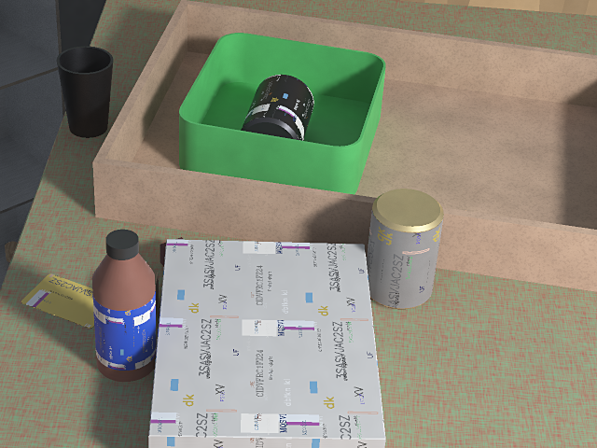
[INFO] depth of the bottle at (124, 310): 3.9 feet
[INFO] the cup at (86, 89) range from camera: 5.0 feet
[INFO] which farther the box at (265, 347) or the spot at pixel (144, 159): The spot at pixel (144, 159)
[INFO] far object the can at (403, 247) vs the spot at pixel (39, 153): The spot at pixel (39, 153)
[INFO] depth at the spot at pixel (585, 307): 4.5 feet
